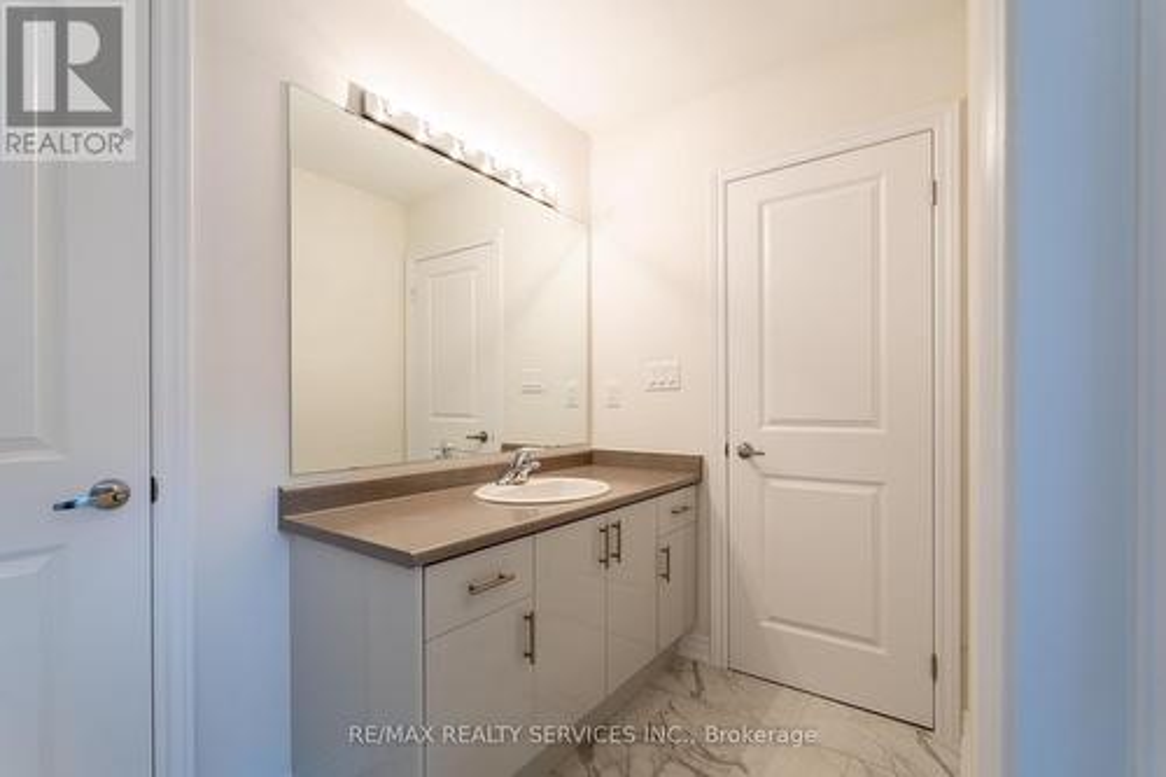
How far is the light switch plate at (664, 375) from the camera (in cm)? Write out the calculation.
Edges: (643, 375), (681, 375)
True span ≈ 16.8 cm
Span in the image = 681 - 643 = 38 px
Focal length ≈ 530 px
Distance = focal length · true span / span in the image = 530 · 16.8 / 38 = 234.3 cm
